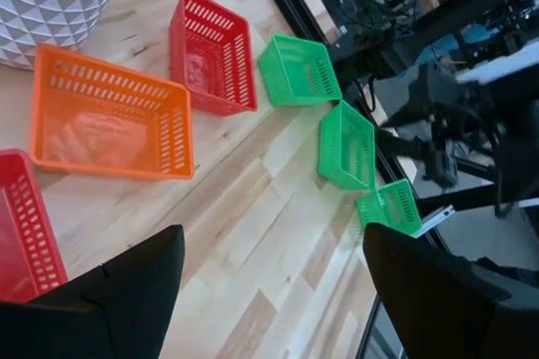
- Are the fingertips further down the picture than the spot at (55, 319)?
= no
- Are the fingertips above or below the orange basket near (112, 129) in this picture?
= below
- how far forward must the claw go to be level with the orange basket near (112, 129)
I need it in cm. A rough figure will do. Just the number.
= 27
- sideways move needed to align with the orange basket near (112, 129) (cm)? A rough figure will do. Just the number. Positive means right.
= -16
